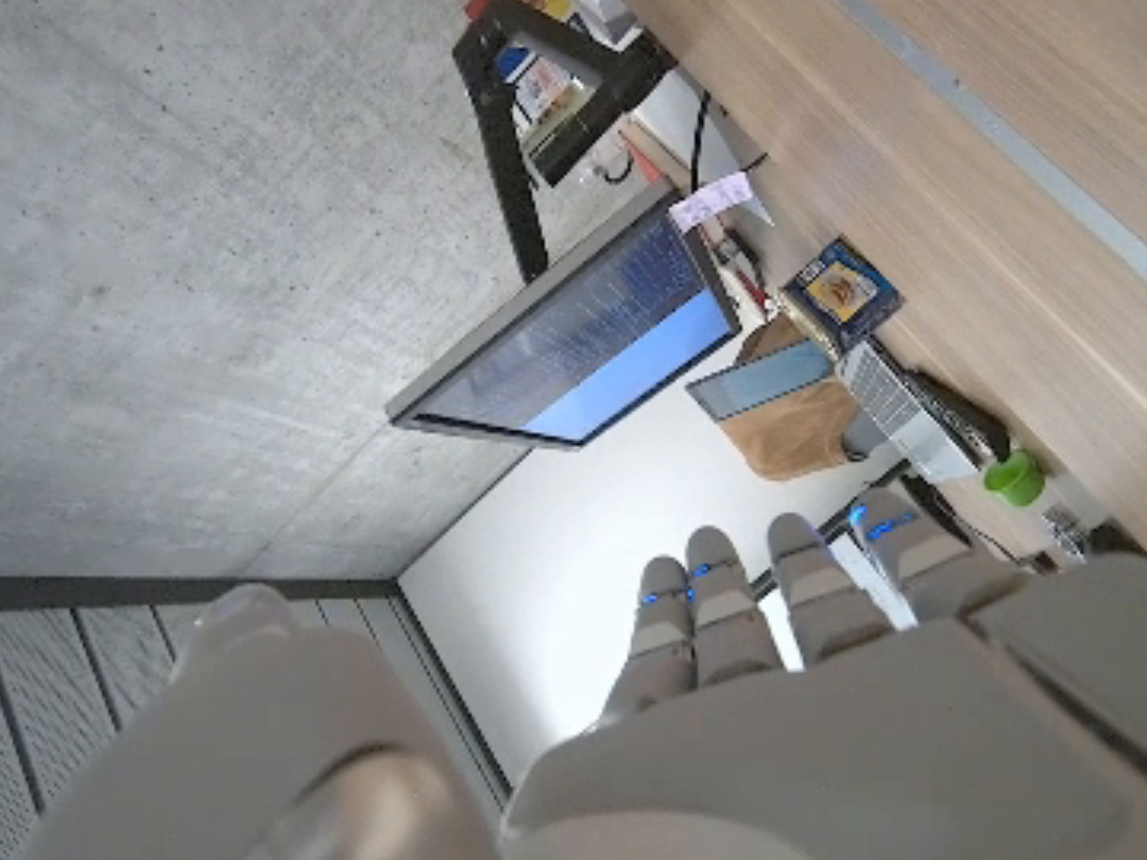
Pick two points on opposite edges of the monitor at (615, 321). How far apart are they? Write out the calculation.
Physical size ≈ 36.5 cm
Opposite edges: (473, 435), (707, 248)
Size in pixels = sqrt((707 - 473)^2 + (435 - 248)^2) = 300 px
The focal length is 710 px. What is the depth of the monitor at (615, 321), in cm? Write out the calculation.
Distance = focal length * physical size / size in pixels = 710 * 36.5 / 300 = 86.4 cm
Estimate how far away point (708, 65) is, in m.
0.61
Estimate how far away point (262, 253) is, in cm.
134.1
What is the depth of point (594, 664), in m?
2.43
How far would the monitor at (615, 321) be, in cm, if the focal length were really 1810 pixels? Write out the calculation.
Distance = focal length * physical size / size in pixels = 1810 * 36.5 / 300 = 220.2 cm
